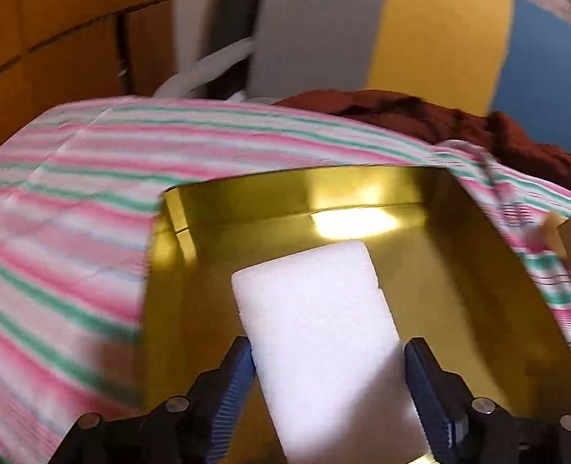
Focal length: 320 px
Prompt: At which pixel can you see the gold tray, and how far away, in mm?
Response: 465,259, 266 millimeters

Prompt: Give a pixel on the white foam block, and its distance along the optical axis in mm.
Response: 321,351, 106 millimeters

